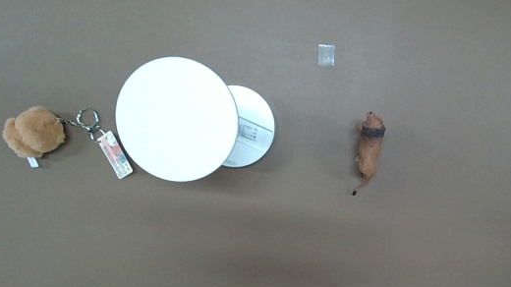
Input: I need the width of the tan plush toy at 33,134.
a. 12.5 centimeters
b. 7.5 centimeters
c. 34.8 centimeters
d. 20.8 centimeters
Output: b.
